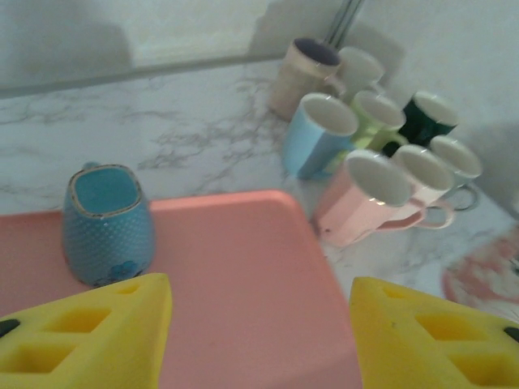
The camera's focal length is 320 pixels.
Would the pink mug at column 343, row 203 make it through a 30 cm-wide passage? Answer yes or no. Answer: Yes.
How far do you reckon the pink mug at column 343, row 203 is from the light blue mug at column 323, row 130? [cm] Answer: 9.8 cm.
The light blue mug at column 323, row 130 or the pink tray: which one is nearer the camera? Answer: The pink tray.
